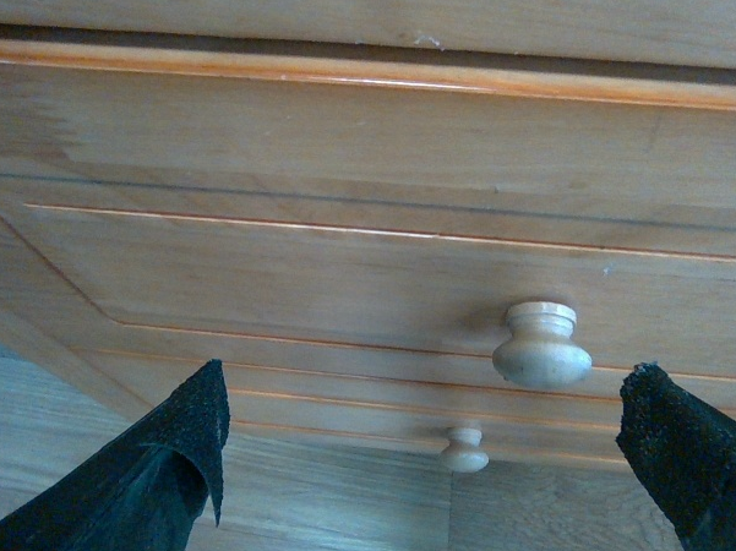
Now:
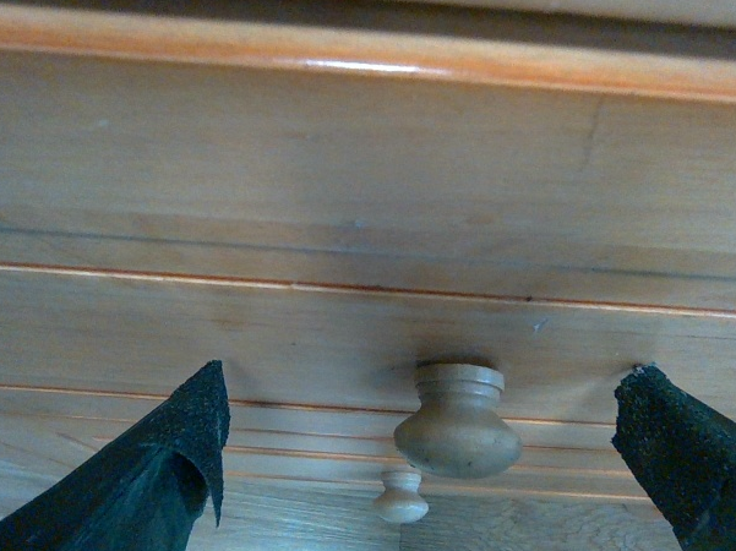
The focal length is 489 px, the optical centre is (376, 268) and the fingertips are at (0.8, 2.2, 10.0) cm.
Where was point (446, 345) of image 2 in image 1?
[535, 287]
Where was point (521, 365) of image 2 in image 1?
[589, 306]
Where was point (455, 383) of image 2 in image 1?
[541, 315]
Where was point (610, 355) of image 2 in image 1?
[660, 297]
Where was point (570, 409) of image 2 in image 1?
[624, 354]
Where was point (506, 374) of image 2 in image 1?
[578, 313]
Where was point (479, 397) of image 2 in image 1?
[559, 326]
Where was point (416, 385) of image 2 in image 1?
[509, 320]
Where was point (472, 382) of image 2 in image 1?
[553, 315]
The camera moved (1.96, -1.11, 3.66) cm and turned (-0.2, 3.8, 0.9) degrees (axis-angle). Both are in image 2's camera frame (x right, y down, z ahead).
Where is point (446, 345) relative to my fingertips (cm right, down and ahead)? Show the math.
Match in image 1: (535, 287)
Lens distortion: small
With the camera's turn undone = (535, 287) rotated by (0.2, -3.8, -0.9) degrees = (500, 283)
Disparity in y = 283 - 345 = -62 px
Pixels from centre = 283 - 268 = 15 px
Depth = (focal length * move down - pixels from centre * move ahead) / disparity = (489 * (-1.11) - 15 * 3.66) / (-62) = (-542.79 - 54.9) / (-62) = -597.69 / (-62) = 9.6 cm
Right of the camera = (x - centre x) * depth / focal length = (446 - 376) * 9.6 / 489 = 1.4 cm
Down from the camera = (y - centre y) * depth / focal length = (345 - 268) * 9.6 / 489 = 1.5 cm
Offset = (right, down, depth) - fingertips = (1.4, 1.5, 9.6) - (0.8, 2.2, 10.0) = (0.6, -0.7, -0.4) cm
Between the fingers? yes
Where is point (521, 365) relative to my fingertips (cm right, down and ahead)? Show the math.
Match in image 1: (589, 306)
Lens distortion: small
With the camera's turn undone = (589, 306) rotated by (0.2, -3.8, -0.9) degrees = (552, 300)
Disparity in y = 300 - 365 = -65 px
Pixels from centre = 300 - 268 = 32 px
Depth = (focal length * move down - pixels from centre * move ahead) / disparity = (489 * (-1.11) - 32 * 3.66) / (-65) = (-542.79 - 117.12) / (-65) = -659.91 / (-65) = 10.2 cm
Right of the camera = (x - centre x) * depth / focal length = (521 - 376) * 10.2 / 489 = 3.0 cm
Down from the camera = (y - centre y) * depth / focal length = (365 - 268) * 10.2 / 489 = 2.0 cm
Offset = (right, down, depth) - fingertips = (3.0, 2.0, 10.2) - (0.8, 2.2, 10.0) = (2.2, -0.2, 0.2) cm
Between the fingers? maybe
